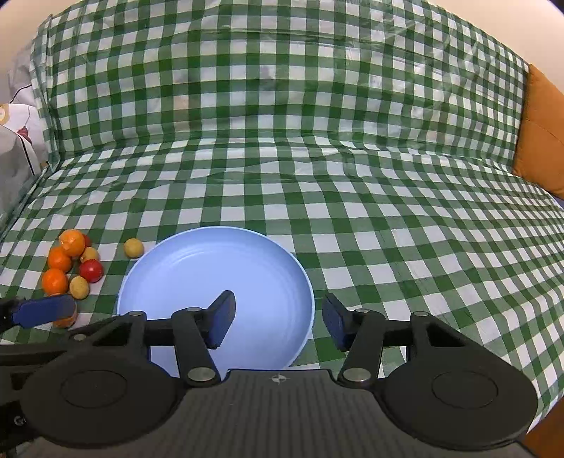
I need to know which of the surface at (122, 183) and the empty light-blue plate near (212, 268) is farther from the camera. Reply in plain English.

The more distant is the surface at (122, 183).

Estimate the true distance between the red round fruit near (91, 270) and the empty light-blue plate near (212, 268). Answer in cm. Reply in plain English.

Roughly 15.9 centimeters.

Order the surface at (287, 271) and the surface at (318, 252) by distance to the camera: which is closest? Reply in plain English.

I'd say the surface at (287, 271).

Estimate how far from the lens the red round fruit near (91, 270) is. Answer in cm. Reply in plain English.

I'd say 26.5 centimeters.

